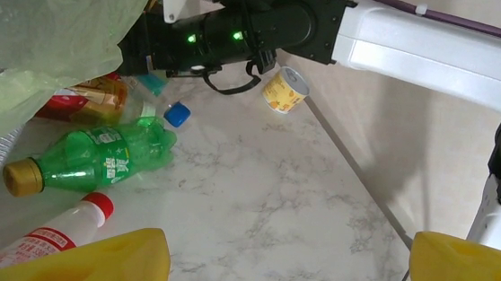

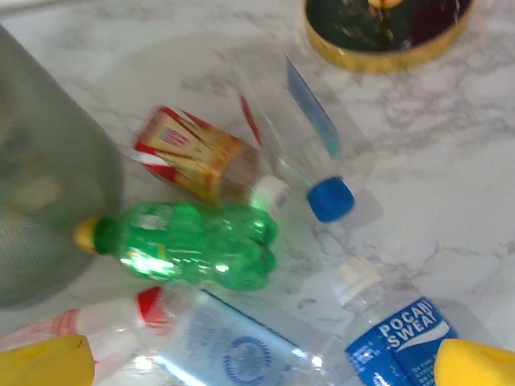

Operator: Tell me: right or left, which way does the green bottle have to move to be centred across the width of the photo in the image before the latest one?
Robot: right
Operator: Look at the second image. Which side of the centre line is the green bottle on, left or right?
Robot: left
